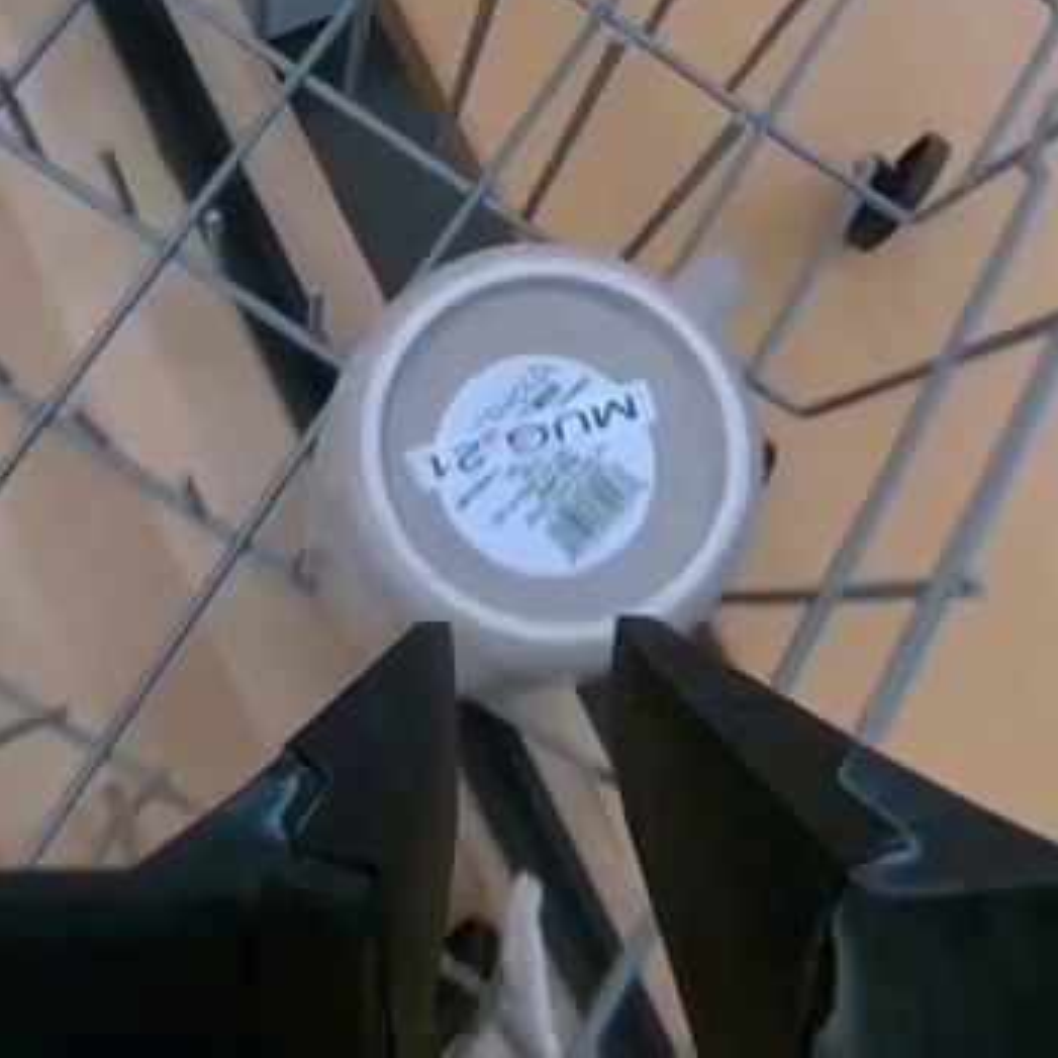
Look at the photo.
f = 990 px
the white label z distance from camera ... 192 mm
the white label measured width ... 44 mm
